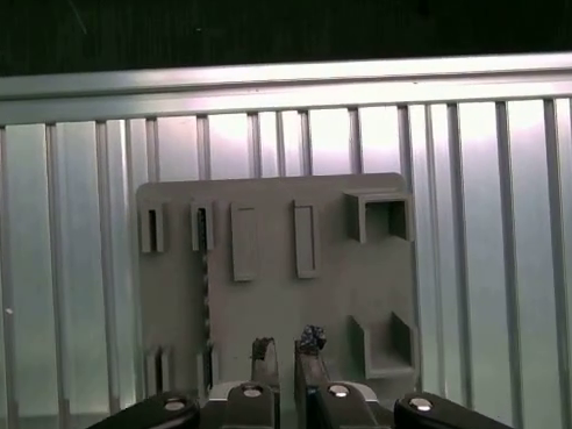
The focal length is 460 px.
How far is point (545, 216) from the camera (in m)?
0.367
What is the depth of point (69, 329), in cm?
35.6
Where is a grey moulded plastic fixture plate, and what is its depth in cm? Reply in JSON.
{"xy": [247, 261], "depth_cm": 34.5}
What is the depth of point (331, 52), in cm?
116.7
